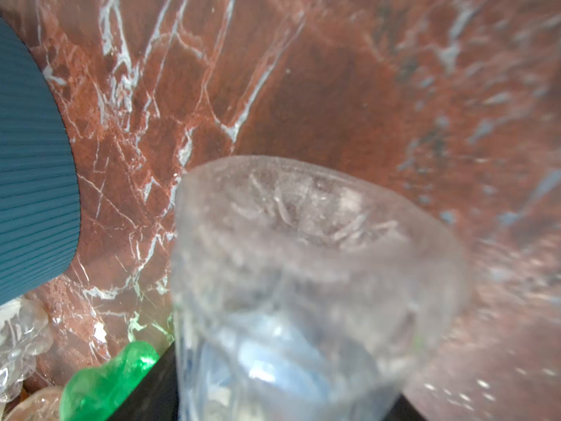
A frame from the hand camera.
<question>Find the distance between point (389,195) and the camera. (Unit: centimetres) Round it.</question>
<answer>9 centimeters</answer>
<question>how far away is point (6,362) from point (158,187)
(Unit: centimetres) Round it.</question>
<answer>21 centimeters</answer>
<question>How long would a straight line from point (389,195) to point (249,91) be in centimetres? Round it.</question>
<answer>7 centimeters</answer>
<question>Need depth of point (158,187) from the camera. (Unit: centimetres) Round it.</question>
<answer>12 centimeters</answer>
<question>Point (493,21) or point (249,91): which one is farther away from the camera?</question>
<answer>point (249,91)</answer>
<question>quick q: point (359,97) under 20 centimeters from the cam? Write 1 for yes and 0 for no.</question>
<answer>1</answer>
<question>Which one is closer up, point (389,69) or point (6,362)?</question>
<answer>point (389,69)</answer>
